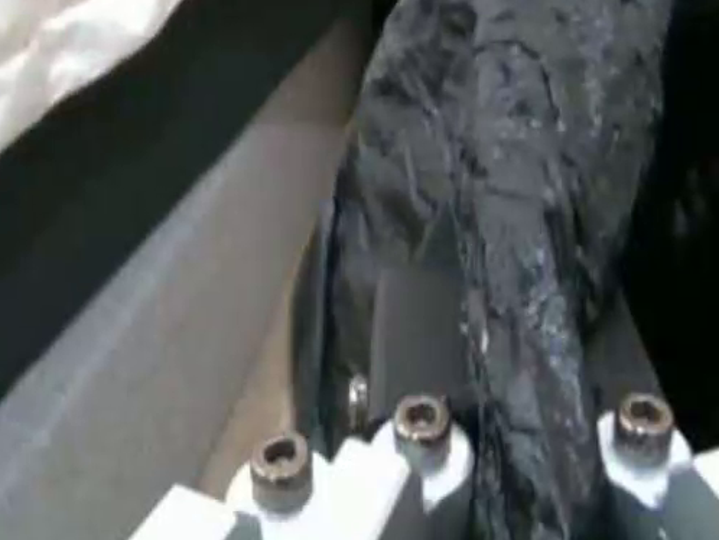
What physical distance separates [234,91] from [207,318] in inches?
6.16

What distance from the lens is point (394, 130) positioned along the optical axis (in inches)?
5.37

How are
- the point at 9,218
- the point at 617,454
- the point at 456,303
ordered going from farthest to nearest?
the point at 9,218 → the point at 456,303 → the point at 617,454

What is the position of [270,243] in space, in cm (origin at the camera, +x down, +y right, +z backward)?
(-2.2, -9.2, -74.7)

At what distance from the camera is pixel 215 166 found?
2.121ft

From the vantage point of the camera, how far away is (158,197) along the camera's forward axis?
0.580m

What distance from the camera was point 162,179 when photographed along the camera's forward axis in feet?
1.905

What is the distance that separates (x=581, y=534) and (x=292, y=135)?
28.32 inches

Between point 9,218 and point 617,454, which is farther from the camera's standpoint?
point 9,218

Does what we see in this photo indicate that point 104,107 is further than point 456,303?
Yes

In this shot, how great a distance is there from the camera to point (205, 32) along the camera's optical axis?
59.5 cm

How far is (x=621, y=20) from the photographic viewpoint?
0.388 ft

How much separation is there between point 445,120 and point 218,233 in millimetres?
546

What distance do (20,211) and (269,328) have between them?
12.54 inches

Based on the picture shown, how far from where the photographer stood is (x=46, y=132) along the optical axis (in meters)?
0.476

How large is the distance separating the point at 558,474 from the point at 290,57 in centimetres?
66.9

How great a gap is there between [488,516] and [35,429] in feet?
1.512

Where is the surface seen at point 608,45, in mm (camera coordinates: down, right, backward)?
(-29, 42, -116)

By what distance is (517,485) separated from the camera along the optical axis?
0.289 ft

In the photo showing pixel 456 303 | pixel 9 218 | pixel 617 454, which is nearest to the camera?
pixel 617 454

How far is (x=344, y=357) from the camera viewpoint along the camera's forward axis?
5.57 inches

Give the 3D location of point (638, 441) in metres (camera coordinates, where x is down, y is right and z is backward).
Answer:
(0.017, 0.036, -0.089)
